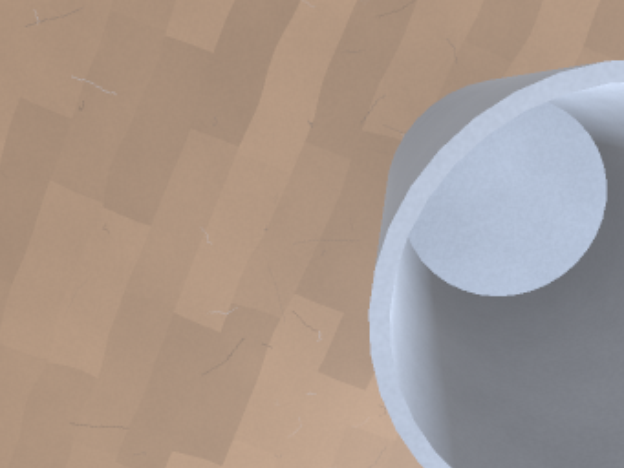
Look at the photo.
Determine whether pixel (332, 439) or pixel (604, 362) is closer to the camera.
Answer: pixel (604, 362)
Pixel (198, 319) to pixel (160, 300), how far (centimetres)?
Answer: approx. 1.0 centimeters
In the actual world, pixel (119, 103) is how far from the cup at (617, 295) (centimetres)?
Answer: approx. 11.2 centimeters
